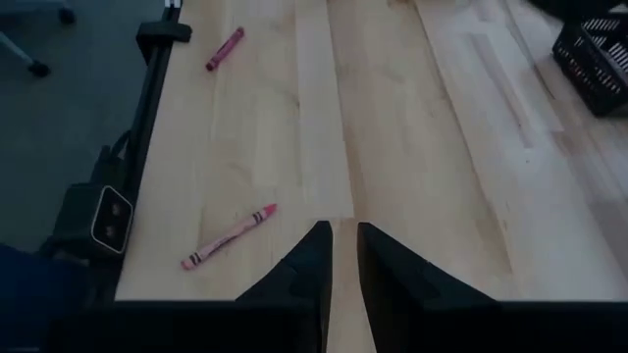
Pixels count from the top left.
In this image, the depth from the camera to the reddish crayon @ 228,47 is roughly 38.6 cm.
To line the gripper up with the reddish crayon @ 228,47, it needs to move 11.8 cm to the left.
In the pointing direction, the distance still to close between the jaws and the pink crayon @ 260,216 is 15.9 cm.
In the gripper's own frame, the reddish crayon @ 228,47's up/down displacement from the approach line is 6.9 cm up.
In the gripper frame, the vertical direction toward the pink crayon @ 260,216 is down.
